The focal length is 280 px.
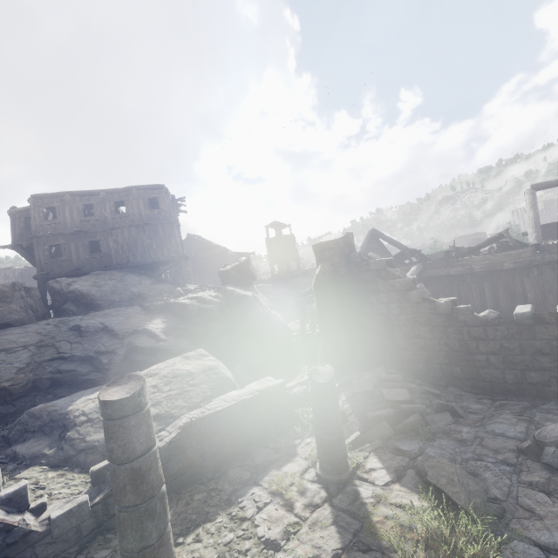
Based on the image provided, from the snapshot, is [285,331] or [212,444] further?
[285,331]

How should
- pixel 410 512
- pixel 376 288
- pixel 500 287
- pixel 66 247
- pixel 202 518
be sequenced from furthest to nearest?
pixel 66 247
pixel 500 287
pixel 376 288
pixel 202 518
pixel 410 512

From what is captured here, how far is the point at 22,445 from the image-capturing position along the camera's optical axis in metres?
7.59

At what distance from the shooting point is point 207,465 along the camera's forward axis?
6.55 m

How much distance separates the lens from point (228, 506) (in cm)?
548

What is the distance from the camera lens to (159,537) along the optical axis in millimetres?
3303

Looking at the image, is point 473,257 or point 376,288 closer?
point 376,288

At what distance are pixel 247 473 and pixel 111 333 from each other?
32.4ft

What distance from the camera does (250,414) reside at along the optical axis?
7539 mm

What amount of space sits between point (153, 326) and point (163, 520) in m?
11.7

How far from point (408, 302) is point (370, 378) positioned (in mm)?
2865

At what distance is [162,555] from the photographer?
3.31 m

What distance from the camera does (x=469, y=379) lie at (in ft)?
27.8

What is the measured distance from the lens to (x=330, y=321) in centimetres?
1037

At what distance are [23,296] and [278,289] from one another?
24.6 meters

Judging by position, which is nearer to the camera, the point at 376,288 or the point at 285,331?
the point at 376,288

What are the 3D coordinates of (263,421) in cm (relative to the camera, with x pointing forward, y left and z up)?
(775, 42, -396)

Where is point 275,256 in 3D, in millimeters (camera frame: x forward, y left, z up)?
(43469, 611, 3464)

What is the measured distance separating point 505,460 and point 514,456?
9.8 inches

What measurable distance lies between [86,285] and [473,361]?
2023cm

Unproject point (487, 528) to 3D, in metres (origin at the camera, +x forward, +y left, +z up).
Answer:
(4.20, -3.15, -3.76)

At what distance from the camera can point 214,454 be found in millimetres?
6738

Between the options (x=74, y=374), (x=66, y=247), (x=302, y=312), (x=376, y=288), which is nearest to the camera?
(x=376, y=288)
